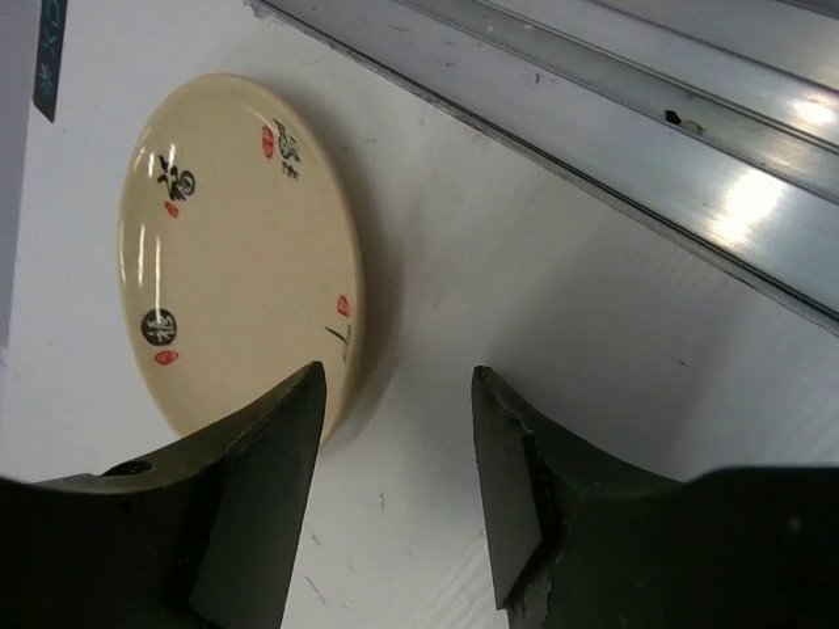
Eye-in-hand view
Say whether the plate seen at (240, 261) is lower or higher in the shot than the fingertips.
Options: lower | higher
higher
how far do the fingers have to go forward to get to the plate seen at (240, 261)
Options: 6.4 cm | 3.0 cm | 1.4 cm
6.4 cm
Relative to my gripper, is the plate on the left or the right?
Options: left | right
left
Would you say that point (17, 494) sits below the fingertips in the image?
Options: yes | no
yes
